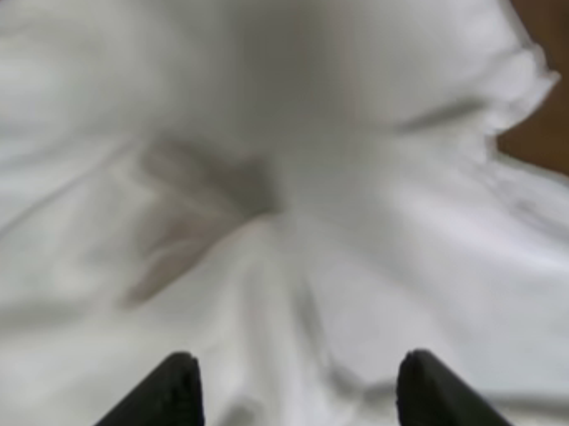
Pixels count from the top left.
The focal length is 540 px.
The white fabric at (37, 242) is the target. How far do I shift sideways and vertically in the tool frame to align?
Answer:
left: 10.3cm / down: 3.9cm
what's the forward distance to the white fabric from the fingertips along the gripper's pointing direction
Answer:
approximately 10.7cm
